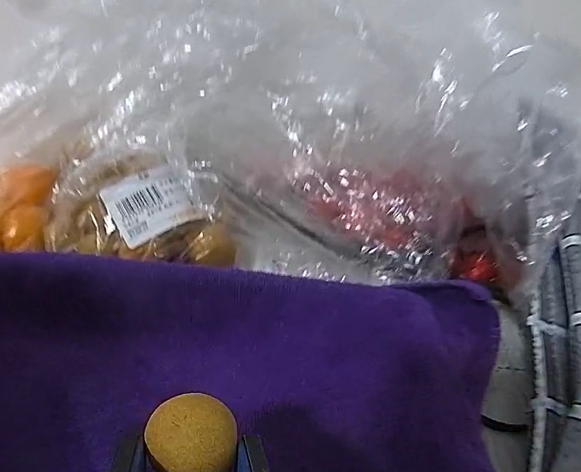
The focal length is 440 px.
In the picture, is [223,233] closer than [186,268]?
No

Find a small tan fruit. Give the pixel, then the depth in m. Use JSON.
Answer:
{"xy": [191, 440], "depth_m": 0.100}

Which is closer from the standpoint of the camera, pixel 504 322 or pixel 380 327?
pixel 380 327

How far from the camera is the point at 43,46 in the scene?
0.771 feet

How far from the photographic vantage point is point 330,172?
233mm

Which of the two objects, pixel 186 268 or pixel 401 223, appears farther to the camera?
pixel 401 223

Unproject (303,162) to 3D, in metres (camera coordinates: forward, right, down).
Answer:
(0.233, 0.008, -0.039)

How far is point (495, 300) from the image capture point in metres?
0.24

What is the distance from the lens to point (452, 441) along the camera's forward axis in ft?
0.44

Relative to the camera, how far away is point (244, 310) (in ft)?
0.59

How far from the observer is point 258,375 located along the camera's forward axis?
17.5cm

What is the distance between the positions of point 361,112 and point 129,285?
0.470 ft

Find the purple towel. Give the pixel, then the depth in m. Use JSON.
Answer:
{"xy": [11, 379], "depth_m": 0.158}

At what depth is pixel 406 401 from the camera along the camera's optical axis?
16.0cm

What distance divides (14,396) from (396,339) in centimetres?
16.6

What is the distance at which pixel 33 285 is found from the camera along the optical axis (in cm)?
17.5

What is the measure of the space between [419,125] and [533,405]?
0.14 metres

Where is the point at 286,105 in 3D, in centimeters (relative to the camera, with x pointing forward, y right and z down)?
(23.8, 0.0, -7.3)

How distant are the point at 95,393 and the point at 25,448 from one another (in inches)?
1.52
